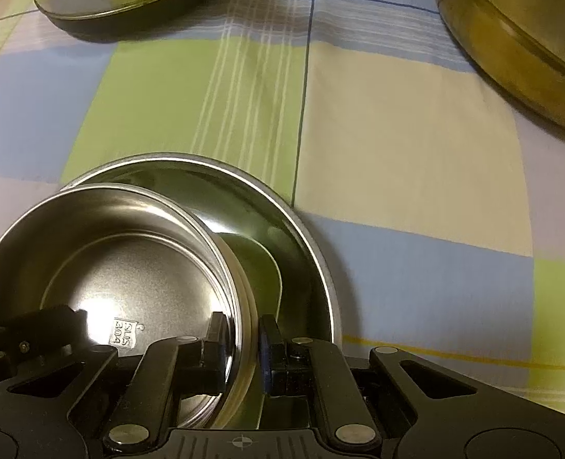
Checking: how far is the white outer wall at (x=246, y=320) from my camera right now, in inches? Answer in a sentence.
The range from the camera to the white outer wall at (x=246, y=320) is 5.1 in.

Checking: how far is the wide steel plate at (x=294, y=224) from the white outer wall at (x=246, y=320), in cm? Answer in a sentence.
The direct distance between the wide steel plate at (x=294, y=224) and the white outer wall at (x=246, y=320) works out to 8.1 cm.

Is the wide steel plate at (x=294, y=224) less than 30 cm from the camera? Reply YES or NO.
YES

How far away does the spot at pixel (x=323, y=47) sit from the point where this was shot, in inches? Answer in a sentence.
The z-distance from the camera to the spot at pixel (x=323, y=47) is 11.2 in.

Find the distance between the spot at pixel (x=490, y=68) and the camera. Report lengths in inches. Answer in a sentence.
The distance between the lens and the spot at pixel (x=490, y=68) is 9.6 in.

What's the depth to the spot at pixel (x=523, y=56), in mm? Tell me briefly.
The depth of the spot at pixel (x=523, y=56) is 208 mm.

